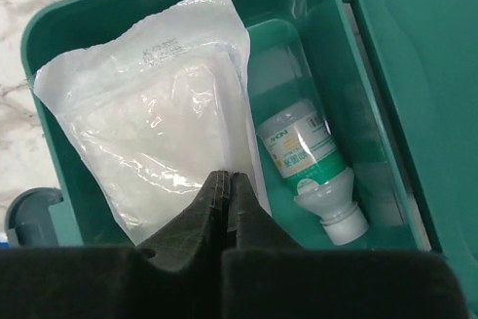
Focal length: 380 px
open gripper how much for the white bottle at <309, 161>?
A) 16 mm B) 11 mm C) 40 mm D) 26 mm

C)

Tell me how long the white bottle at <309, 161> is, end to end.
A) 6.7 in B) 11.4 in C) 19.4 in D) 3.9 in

D)

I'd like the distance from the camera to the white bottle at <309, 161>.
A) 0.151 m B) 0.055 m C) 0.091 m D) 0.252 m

D)

